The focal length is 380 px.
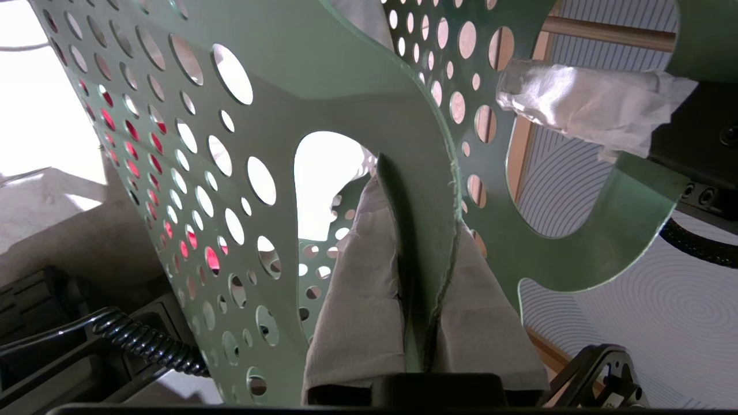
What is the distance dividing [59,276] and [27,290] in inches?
1.32

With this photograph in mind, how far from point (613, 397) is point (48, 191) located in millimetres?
665

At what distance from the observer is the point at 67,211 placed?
0.46 metres

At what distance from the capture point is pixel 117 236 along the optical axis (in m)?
0.51

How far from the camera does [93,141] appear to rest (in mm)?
449

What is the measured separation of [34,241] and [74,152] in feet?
0.38

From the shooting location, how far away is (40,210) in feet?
1.43

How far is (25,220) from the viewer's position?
428 mm

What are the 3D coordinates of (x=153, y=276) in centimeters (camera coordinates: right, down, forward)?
(-32.3, 9.8, 56.1)

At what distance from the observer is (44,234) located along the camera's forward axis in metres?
0.45

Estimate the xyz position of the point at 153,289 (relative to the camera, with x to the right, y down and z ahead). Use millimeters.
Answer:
(-322, 116, 559)

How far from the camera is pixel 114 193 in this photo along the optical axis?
48.8 cm

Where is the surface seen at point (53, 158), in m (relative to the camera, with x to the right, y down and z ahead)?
(-0.359, -0.061, 0.425)

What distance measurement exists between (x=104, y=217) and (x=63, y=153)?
3.75 inches

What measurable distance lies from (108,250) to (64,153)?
14.1 cm

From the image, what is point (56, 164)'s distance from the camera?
0.43 metres

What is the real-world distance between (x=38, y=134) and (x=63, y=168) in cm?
4.6

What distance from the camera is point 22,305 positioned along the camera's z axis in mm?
417
